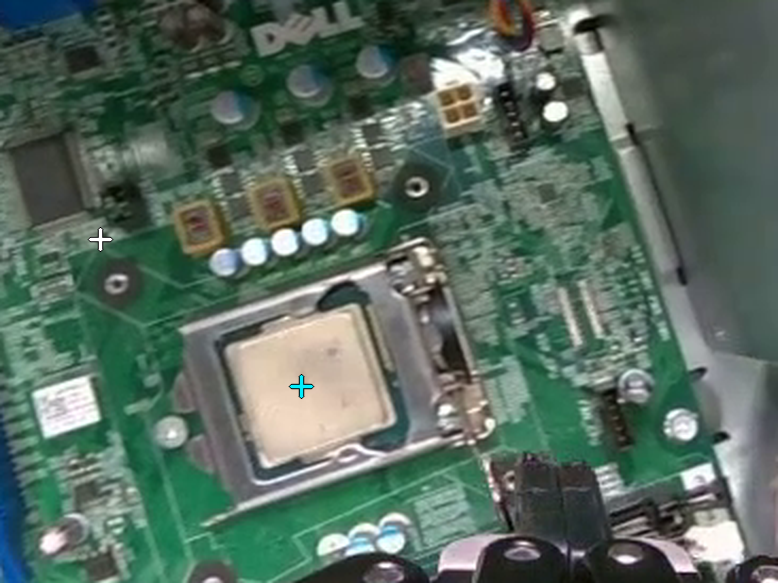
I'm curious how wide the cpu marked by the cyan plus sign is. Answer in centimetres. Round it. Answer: 3
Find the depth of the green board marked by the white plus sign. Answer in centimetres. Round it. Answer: 20
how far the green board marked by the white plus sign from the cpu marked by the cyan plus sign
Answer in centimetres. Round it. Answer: 6
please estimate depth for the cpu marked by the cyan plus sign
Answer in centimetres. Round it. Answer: 20
